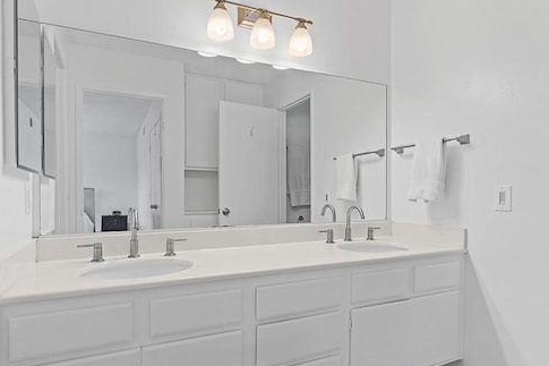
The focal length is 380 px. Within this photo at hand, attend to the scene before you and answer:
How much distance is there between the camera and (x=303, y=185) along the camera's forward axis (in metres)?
2.22

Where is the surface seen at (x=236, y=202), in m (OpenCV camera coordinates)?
(-0.20, 0.11, 2.01)

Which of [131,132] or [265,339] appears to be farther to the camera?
[131,132]

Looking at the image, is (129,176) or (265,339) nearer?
(265,339)

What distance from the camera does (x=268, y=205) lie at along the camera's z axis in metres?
2.10

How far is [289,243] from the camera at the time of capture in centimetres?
209

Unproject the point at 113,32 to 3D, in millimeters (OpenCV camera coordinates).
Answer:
(-732, -684, 1763)

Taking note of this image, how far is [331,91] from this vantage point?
2.29 m

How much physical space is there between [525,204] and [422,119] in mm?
753

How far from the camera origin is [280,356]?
141 centimetres

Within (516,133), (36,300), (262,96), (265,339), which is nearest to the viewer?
(36,300)

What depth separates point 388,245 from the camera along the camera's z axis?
2.07 m

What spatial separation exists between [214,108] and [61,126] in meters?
0.71

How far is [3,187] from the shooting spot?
1.12 m

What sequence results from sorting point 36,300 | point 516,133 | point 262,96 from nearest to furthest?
point 36,300, point 516,133, point 262,96

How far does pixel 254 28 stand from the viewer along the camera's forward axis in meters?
2.03

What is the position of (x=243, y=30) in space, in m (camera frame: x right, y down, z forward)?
(-0.16, -0.81, 2.04)

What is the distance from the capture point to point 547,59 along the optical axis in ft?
5.28

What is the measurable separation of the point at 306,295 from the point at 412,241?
3.30 ft

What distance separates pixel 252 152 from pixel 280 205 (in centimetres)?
34

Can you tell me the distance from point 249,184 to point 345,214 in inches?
26.2

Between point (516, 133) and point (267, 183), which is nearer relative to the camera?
point (516, 133)

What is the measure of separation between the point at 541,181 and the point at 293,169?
1192mm
